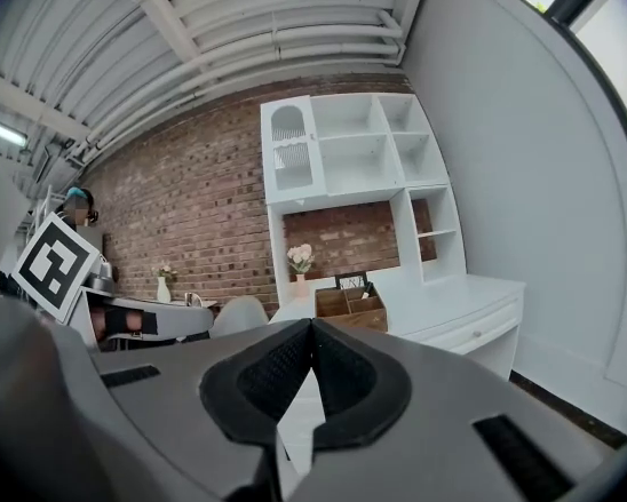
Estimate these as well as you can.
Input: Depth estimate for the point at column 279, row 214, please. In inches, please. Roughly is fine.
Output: About 39 in.
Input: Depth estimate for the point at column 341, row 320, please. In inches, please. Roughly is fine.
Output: About 18 in.
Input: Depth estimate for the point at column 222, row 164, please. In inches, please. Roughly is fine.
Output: About 45 in.
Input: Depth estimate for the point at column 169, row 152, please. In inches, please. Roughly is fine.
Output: About 47 in.
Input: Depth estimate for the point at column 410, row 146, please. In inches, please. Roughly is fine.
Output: About 36 in.
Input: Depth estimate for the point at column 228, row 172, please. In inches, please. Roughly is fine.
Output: About 45 in.
